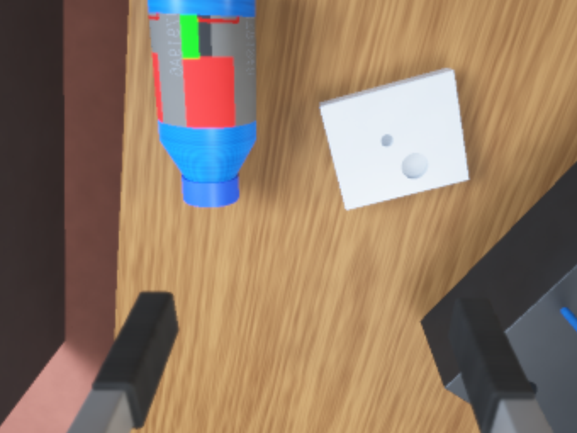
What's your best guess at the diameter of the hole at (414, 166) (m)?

0.015

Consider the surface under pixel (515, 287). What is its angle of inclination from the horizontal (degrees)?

90

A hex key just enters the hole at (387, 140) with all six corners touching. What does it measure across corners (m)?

0.007

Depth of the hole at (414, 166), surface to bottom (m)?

0.005

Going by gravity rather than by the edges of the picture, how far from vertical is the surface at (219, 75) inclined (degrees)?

64

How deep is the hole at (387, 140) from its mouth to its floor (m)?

0.004

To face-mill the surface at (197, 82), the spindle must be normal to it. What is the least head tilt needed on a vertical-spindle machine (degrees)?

2

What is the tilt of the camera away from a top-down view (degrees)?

22

